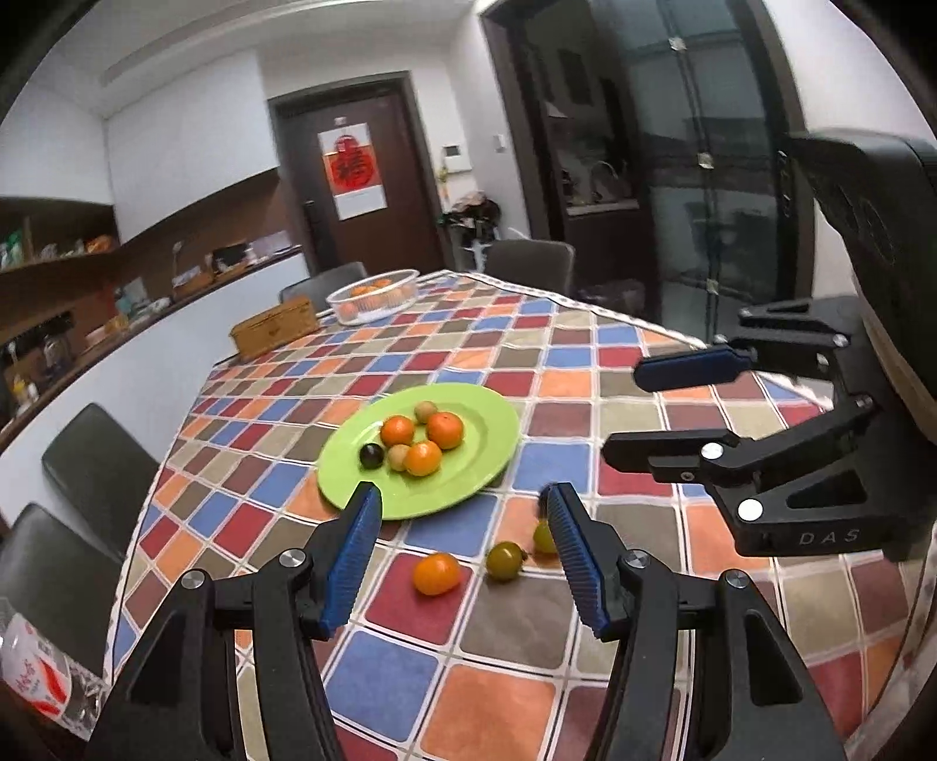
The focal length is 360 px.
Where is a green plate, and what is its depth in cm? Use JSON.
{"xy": [469, 466], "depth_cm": 33.2}
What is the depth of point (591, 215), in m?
2.015
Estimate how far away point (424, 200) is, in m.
2.258
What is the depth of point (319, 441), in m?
0.440
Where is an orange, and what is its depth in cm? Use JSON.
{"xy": [437, 574], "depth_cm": 22.3}
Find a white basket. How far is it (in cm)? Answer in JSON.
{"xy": [352, 310], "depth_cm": 85.8}
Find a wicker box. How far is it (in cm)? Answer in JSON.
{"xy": [291, 321], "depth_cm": 89.2}
